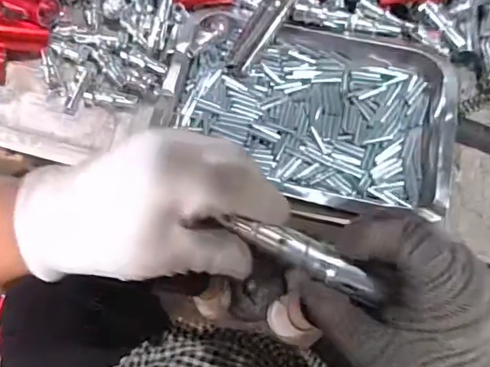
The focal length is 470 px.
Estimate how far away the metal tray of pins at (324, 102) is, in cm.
43.2
